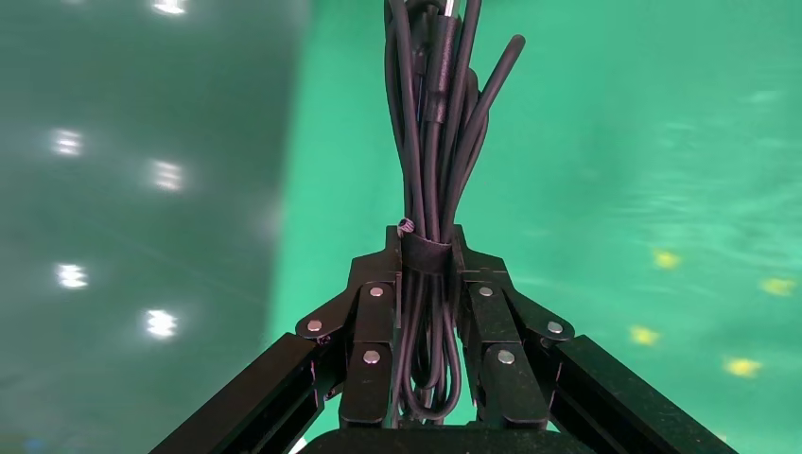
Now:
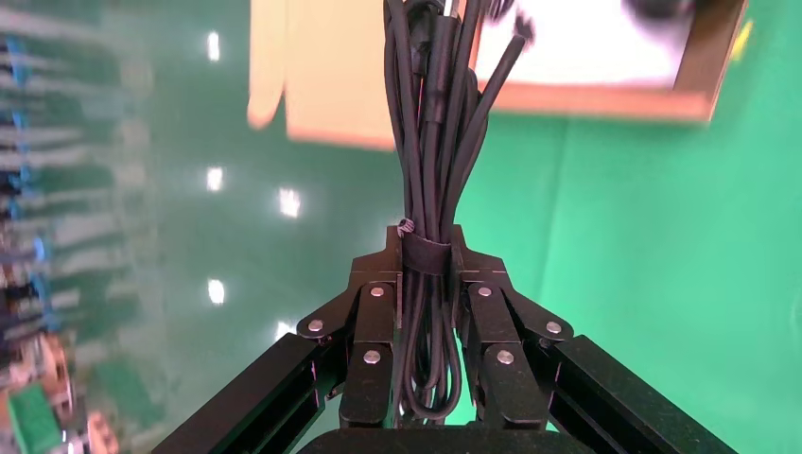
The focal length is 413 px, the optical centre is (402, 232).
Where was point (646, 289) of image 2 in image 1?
[568, 149]
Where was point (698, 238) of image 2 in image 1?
[612, 97]
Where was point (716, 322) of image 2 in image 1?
[622, 172]
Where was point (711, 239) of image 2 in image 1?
[623, 97]
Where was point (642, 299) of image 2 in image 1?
[564, 158]
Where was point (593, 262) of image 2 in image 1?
[524, 128]
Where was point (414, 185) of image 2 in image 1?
on the gripper
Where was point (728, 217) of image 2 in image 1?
[637, 75]
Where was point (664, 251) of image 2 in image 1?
[584, 111]
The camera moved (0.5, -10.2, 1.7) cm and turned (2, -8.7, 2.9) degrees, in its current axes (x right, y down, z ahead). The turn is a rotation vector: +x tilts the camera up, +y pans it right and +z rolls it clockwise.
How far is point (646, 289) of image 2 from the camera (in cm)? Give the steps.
Match in image 1: (568, 149)
Lens distortion: small
With the camera's turn undone = (568, 149) rotated by (-2, 8.7, -2.9) degrees = (640, 148)
Parallax in y = 148 - 289 = -141 px
Pixels from centre = 148 - 232 = -84 px
Depth = (focal length * move down - pixels from centre * move ahead) / parallax = (413 * (-10.2) - (-84) * 1.7) / (-141) = (-4212.6 - (-142.8)) / (-141) = -4069.8 / (-141) = 28.9 cm
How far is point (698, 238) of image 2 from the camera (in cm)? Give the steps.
Match in image 1: (612, 97)
Lens distortion: small
With the camera's turn undone = (612, 97) rotated by (-2, 8.7, -2.9) degrees = (687, 88)
Parallax in y = 88 - 238 = -150 px
Pixels from centre = 88 - 232 = -144 px
Depth = (focal length * move down - pixels from centre * move ahead) / parallax = (413 * (-10.2) - (-144) * 1.7) / (-150) = (-4212.6 - (-244.8)) / (-150) = -3967.8 / (-150) = 26.5 cm
